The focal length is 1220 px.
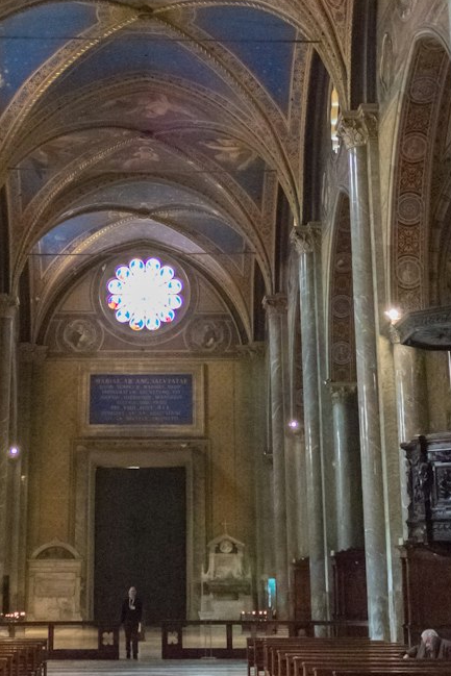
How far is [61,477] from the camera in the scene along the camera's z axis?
4053 centimetres

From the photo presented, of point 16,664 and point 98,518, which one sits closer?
point 16,664

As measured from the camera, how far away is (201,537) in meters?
40.1

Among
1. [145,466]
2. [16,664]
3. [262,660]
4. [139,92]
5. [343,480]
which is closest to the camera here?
[16,664]

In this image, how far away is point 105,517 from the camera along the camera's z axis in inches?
1616

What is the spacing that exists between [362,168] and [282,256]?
1227 centimetres

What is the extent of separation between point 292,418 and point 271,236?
191 inches

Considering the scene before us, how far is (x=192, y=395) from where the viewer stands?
4128 centimetres

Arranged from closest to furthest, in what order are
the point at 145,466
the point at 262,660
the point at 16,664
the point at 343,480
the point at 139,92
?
the point at 16,664
the point at 262,660
the point at 343,480
the point at 139,92
the point at 145,466

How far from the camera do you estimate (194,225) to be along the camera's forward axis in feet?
127

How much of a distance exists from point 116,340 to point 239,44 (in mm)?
17511

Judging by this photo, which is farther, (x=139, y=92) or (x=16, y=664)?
(x=139, y=92)

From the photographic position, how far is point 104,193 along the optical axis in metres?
36.5

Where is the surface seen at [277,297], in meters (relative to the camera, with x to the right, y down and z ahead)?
(1.41, -1.13, 33.47)

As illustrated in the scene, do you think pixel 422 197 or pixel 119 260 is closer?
pixel 422 197

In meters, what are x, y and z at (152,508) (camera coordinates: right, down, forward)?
(-2.44, 5.62, 41.35)

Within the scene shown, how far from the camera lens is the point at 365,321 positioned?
67.2ft

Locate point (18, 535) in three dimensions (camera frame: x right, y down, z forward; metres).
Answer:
(-6.35, 5.99, 37.91)

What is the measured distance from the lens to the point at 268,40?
80.3 feet

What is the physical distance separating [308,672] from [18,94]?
660 inches

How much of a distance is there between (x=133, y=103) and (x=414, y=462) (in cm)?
1862

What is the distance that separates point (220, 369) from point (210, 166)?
10.4m

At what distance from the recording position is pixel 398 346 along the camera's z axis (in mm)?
19755
